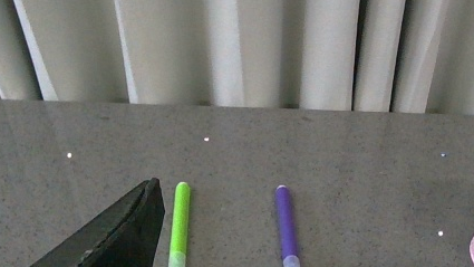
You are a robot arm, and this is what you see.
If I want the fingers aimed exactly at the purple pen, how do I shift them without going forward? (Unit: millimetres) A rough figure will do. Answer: 16 to the left, then 267 down
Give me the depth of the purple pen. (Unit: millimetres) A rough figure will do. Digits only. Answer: 434
